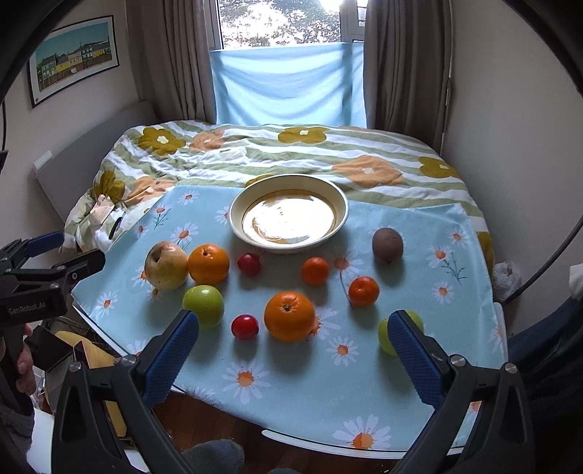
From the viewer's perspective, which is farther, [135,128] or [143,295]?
[135,128]

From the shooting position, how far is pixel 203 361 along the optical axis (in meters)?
0.23

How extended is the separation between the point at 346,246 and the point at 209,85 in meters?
1.65

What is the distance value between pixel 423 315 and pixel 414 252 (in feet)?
0.37

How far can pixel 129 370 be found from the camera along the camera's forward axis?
56 mm

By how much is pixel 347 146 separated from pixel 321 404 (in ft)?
3.48

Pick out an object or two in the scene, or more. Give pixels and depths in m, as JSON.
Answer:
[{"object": "red tomato", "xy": [245, 326], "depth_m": 0.239}, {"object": "bowl", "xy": [288, 213], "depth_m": 0.392}, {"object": "kiwi", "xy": [387, 245], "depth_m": 0.293}, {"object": "floral duvet", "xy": [292, 153], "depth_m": 0.958}]

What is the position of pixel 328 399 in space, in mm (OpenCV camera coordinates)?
(39, 160, 197)

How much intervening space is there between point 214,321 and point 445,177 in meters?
0.99

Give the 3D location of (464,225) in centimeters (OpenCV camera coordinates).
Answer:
(34.5, -4.8, 35.0)

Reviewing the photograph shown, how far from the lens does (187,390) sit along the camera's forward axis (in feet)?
0.67

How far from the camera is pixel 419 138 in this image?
1203 mm

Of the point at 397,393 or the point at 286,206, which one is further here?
the point at 286,206

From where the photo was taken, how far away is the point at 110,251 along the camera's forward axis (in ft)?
1.06

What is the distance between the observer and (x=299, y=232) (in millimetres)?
360

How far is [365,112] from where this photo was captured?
1.28 metres

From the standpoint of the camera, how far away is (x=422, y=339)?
3.18 inches

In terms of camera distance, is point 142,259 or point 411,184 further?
point 411,184
